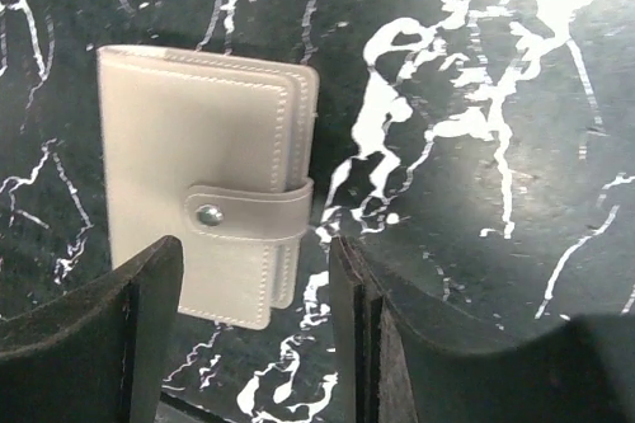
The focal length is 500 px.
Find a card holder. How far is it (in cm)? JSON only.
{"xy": [208, 132], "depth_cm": 17.7}
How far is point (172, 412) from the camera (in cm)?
27.4
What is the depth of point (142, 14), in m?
0.184
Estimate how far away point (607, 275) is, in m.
0.186
